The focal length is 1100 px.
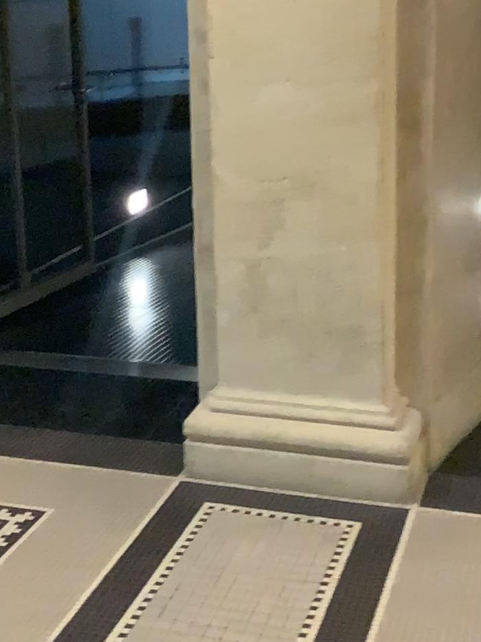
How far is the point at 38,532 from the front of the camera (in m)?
3.22

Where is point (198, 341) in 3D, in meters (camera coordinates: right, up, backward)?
(-0.14, -0.06, -3.58)

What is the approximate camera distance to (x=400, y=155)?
3253 mm

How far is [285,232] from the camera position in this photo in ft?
11.0

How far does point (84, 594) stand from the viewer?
2.90 m

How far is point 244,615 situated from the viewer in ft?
9.21

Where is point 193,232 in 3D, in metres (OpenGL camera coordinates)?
(-0.15, 0.28, -3.52)

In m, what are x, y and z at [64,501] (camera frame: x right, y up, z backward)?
(-0.54, -0.54, -3.41)

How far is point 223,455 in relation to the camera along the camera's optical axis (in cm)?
353

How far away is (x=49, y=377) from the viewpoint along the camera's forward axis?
444cm

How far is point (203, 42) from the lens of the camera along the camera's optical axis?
10.8 feet

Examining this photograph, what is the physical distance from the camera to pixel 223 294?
3476 millimetres

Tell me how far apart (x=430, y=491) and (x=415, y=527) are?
22 centimetres
